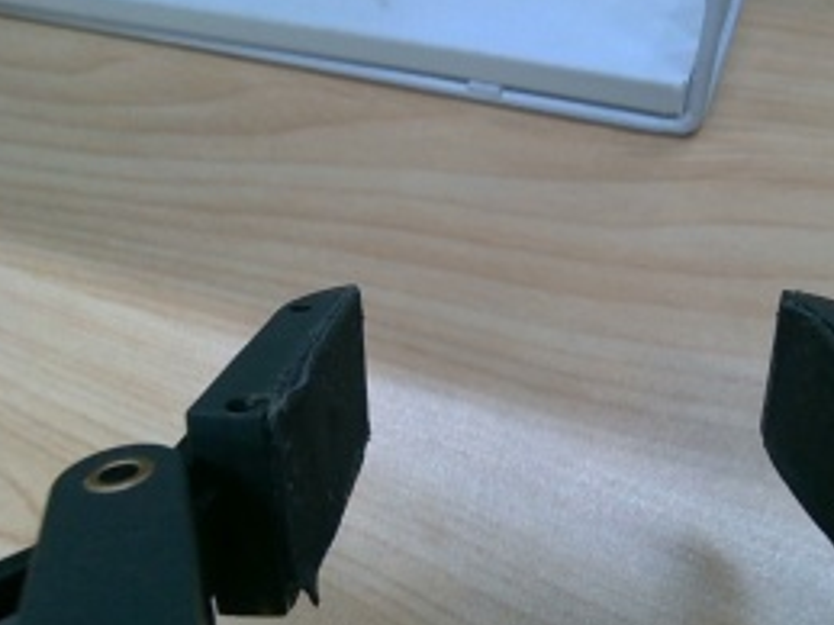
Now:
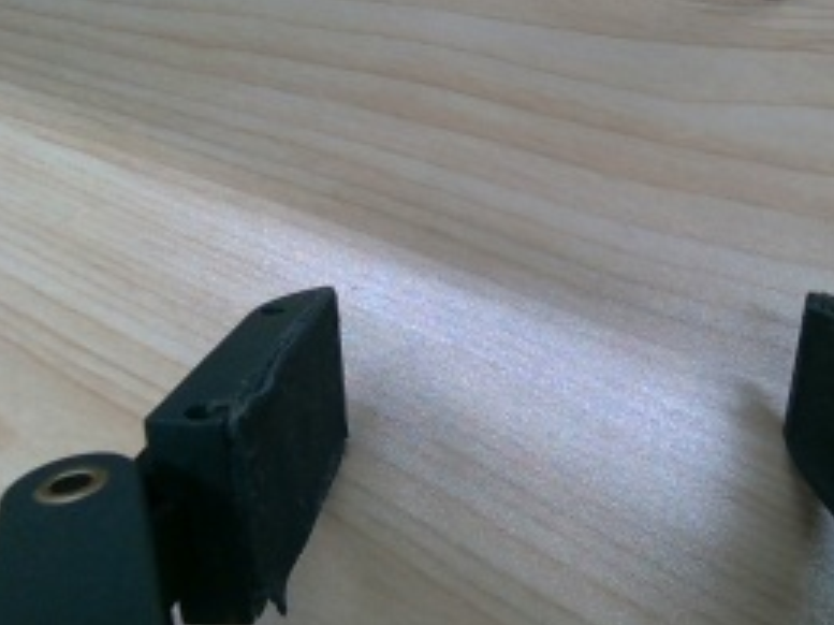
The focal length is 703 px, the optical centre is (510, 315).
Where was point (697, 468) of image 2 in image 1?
[635, 527]
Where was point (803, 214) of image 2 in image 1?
[716, 311]
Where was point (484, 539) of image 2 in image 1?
[459, 598]
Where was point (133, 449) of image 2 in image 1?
hidden
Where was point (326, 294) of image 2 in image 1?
on the gripper
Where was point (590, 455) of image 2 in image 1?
[545, 522]
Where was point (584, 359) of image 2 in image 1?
[538, 443]
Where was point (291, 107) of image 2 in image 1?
[293, 256]
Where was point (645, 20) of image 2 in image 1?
[580, 164]
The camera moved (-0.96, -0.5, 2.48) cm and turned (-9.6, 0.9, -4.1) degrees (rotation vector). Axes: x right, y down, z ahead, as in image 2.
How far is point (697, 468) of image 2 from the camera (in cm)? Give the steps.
Match in image 1: (635, 527)
Lens distortion: small
With the camera's turn undone = (635, 527) rotated by (9.6, -0.9, 4.1) degrees = (609, 411)
Shift in x = 609 - 697 = -88 px
Pixels from centre = 609 - 510 = 99 px
Depth = (focal length * move right - pixels from centre * move ahead) / shift = (703 * (-0.96) - 99 * 2.48) / (-88) = (-674.88 - 245.52) / (-88) = -920.4 / (-88) = 10.5 cm
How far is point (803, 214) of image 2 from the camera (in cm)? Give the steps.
Match in image 1: (716, 311)
Lens distortion: small
With the camera's turn undone = (716, 311) rotated by (9.6, -0.9, 4.1) degrees = (711, 207)
Shift in x = 711 - 803 = -92 px
Pixels from centre = 711 - 510 = 201 px
Depth = (focal length * move right - pixels from centre * move ahead) / shift = (703 * (-0.96) - 201 * 2.48) / (-92) = (-674.88 - 498.48) / (-92) = -1173.36 / (-92) = 12.8 cm
